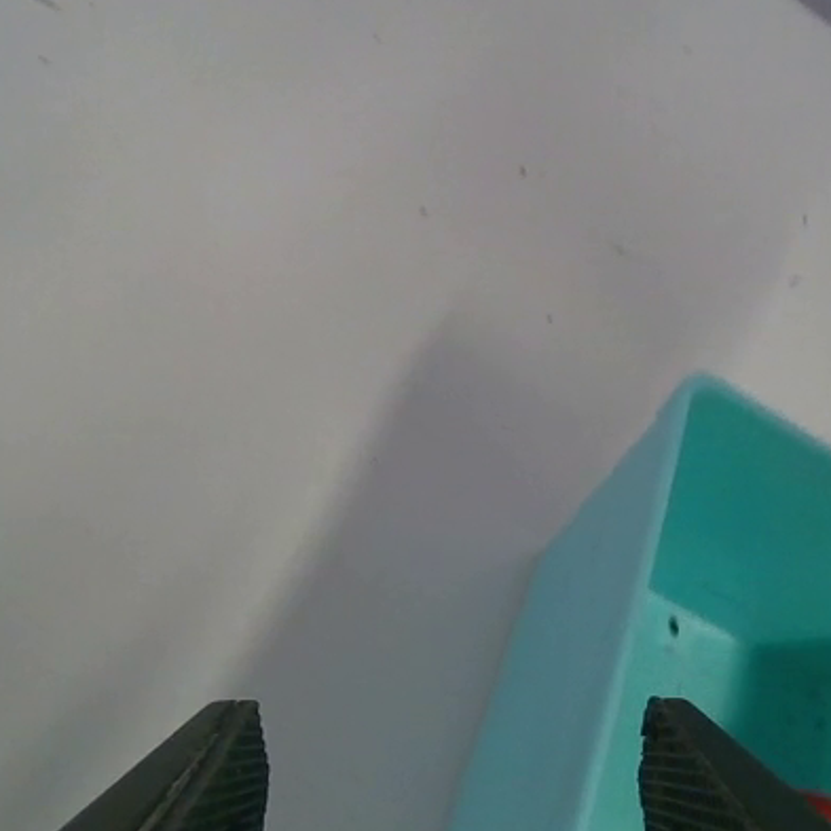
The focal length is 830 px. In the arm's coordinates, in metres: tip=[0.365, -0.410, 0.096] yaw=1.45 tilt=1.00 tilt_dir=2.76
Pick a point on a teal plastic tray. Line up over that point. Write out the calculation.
Teal plastic tray: pixel (743, 576)
Going straight down, the gripper lands at: (293, 827)
Gap right in the picture ≈ 0.102 m
Gap up in the picture ≈ 0.057 m
Picture right, in the arm's axes = (cos(yaw), sin(yaw)) = (cos(1.45), sin(1.45)) = (0.121, 0.993)
Picture up, in the arm's axes = (-sin(yaw), cos(yaw)) = (-0.993, 0.121)
Move = gap right × picture right + gap up × picture up = 0.102 × (0.121, 0.993) + 0.057 × (-0.993, 0.121) = (-0.044, 0.108) m
Target = tip + move = (0.365, -0.410) + (-0.044, 0.108) = (0.321, -0.302) m
Length of the move = √((-0.044)² + 0.108²) = 0.117 m
Lined up to begin with (within 0.02 m)? 0.117 ≥ 0.02, so no
